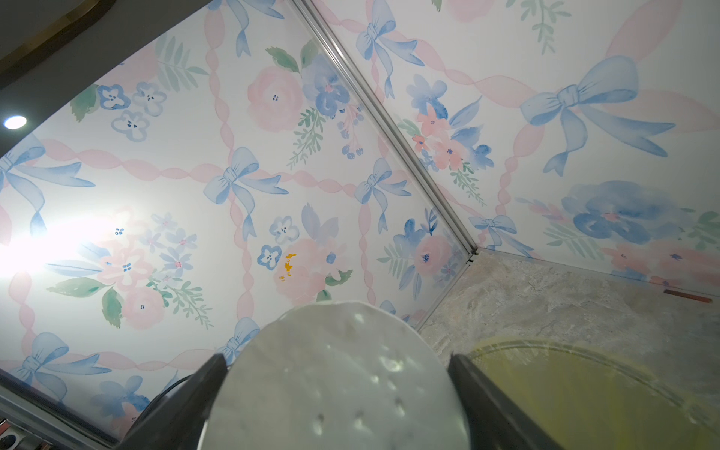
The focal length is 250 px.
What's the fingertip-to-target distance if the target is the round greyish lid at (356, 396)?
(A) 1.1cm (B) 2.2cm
(B) 2.2cm
